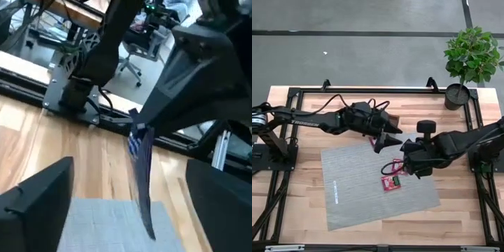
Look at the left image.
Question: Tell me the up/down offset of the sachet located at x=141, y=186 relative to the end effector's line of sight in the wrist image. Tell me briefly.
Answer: Offset is 1 inch down.

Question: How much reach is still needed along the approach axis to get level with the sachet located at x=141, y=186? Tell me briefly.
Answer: 1 inch.

